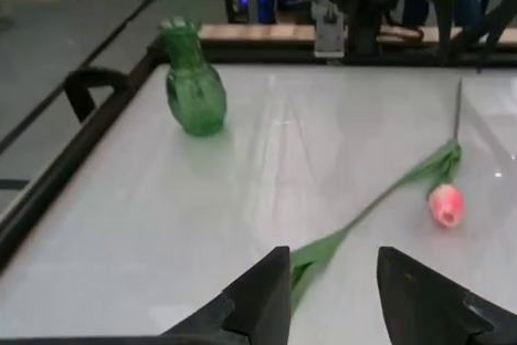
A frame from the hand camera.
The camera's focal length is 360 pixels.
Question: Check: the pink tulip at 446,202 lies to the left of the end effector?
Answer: no

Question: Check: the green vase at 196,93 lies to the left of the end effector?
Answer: yes

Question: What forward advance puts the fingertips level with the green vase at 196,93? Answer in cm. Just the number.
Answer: 35.7

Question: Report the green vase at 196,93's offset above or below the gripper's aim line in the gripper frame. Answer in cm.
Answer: 3.2 up

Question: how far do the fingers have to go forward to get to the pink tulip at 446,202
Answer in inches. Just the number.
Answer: 9.0

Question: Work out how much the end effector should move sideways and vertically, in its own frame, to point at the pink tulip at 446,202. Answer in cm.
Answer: 12.9 right / 6.3 down

